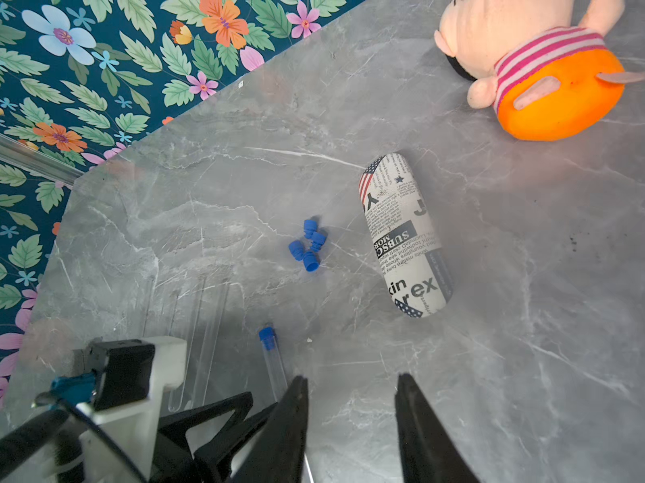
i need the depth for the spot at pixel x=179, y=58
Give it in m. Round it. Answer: 0.53
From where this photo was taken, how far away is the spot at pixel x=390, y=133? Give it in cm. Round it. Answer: 32
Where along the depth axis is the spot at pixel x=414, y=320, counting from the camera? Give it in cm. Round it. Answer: 25
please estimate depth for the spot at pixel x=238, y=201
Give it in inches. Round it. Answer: 16
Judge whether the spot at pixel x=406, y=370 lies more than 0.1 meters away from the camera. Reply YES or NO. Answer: YES
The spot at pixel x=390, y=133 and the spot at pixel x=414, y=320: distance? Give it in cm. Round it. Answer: 21
